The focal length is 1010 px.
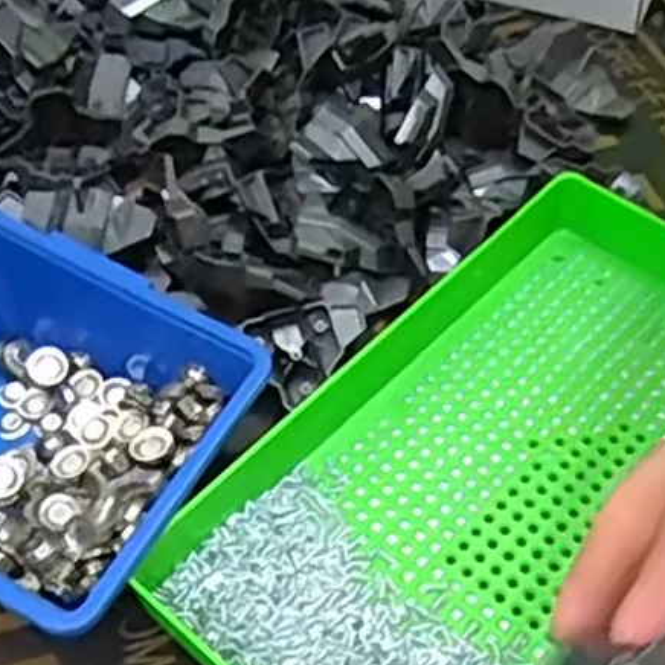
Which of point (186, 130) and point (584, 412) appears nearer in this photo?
point (584, 412)

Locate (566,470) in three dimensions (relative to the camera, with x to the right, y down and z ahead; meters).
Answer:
(0.084, 0.050, 0.358)

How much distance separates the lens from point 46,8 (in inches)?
21.91

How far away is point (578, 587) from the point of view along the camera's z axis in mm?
236

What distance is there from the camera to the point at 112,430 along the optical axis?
0.376 m

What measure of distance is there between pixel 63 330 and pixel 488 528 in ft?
0.637

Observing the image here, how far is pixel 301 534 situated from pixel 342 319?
99mm

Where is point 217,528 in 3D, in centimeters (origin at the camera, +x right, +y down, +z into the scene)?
(-3.9, 6.7, 34.5)

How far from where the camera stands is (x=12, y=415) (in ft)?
1.323

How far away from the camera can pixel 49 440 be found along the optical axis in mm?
388

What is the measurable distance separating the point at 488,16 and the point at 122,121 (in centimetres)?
19.0

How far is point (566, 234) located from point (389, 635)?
0.195 meters

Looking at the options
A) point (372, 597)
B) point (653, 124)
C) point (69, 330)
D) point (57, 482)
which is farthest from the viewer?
point (653, 124)

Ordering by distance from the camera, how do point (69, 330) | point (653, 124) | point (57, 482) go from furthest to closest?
point (653, 124), point (69, 330), point (57, 482)

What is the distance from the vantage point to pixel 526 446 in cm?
36.6

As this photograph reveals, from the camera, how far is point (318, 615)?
12.67 inches

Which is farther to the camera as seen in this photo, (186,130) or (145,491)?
(186,130)

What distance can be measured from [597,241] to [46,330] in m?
0.231

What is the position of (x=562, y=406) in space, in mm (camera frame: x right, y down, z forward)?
(86, 28, 376)

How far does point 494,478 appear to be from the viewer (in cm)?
35.8

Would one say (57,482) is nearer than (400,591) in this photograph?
No

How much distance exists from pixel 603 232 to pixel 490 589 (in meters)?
0.163

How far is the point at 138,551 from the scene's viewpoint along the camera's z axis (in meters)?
0.319
